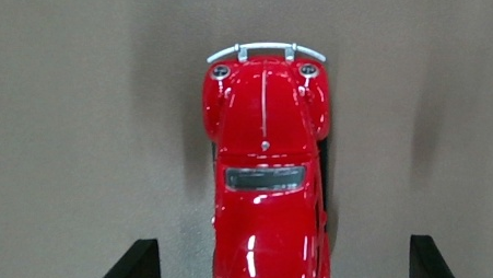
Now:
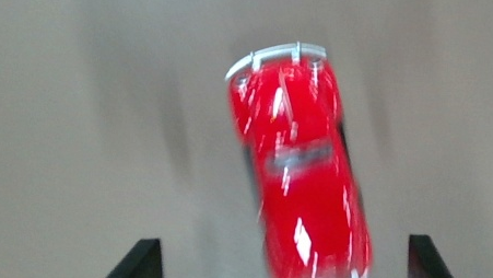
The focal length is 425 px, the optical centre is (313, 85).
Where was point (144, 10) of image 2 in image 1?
[158, 164]
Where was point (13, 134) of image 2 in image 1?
out of view
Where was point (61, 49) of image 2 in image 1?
[63, 181]
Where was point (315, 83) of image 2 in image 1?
moved
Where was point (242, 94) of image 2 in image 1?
moved
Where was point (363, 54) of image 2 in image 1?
[373, 261]
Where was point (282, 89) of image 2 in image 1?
moved
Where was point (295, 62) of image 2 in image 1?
moved
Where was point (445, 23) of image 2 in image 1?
[470, 252]
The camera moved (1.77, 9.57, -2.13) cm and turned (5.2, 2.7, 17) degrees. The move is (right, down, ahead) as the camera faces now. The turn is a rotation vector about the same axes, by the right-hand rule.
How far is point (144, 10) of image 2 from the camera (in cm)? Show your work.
In image 1: (158, 164)
Lens distortion: small
With the camera's turn undone = (158, 164) rotated by (-5.2, -2.7, -17) degrees = (168, 253)
Disparity in y = 253 - 10 = 243 px
Pixels from centre = 253 - 85 = 168 px
Depth = (focal length * move down - pixels from centre * move ahead) / disparity = (425 * 9.57 - 168 * (-2.13)) / 243 = (4067.25 - (-357.84)) / 243 = 4425.09 / 243 = 18.2 cm
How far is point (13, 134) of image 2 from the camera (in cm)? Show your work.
In image 1: out of view, so can't triangulate
Depth: about 17.7 cm
